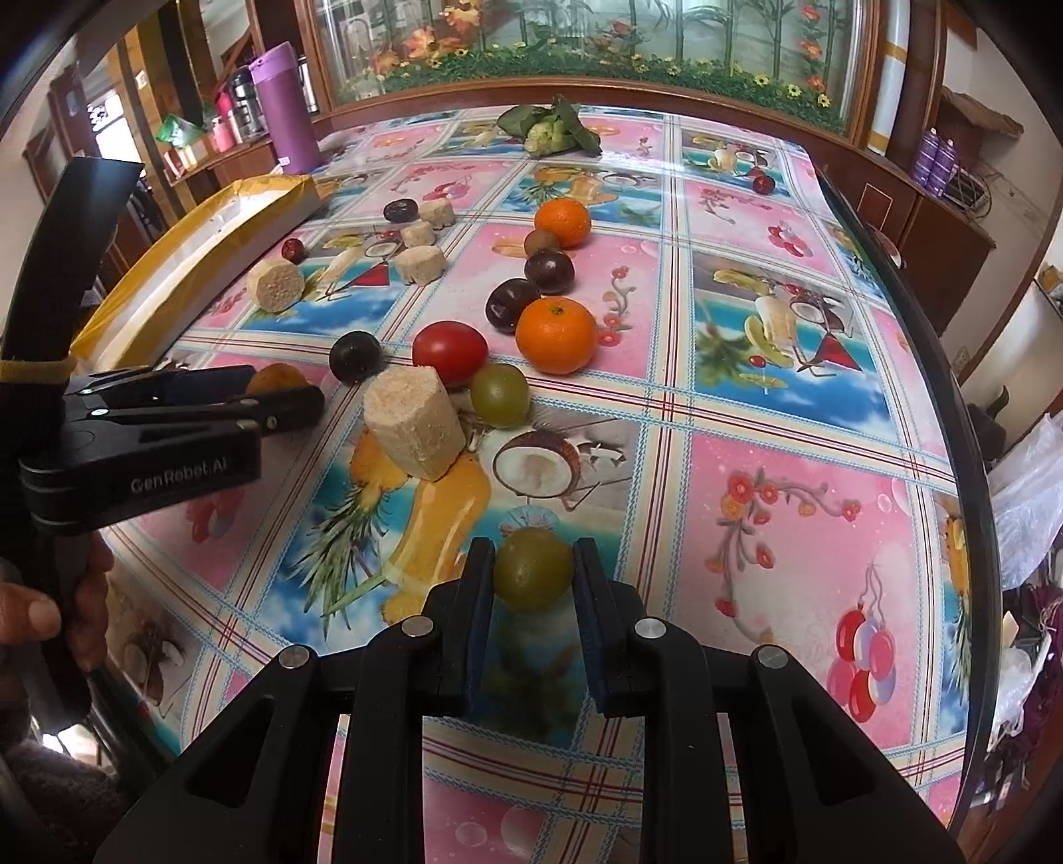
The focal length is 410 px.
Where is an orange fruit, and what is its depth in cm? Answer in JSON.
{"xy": [555, 328], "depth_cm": 16.1}
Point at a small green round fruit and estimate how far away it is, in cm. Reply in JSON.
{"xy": [533, 565], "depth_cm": 10.9}
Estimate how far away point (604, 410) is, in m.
0.169
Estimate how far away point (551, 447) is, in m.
0.160
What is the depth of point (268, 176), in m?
0.311
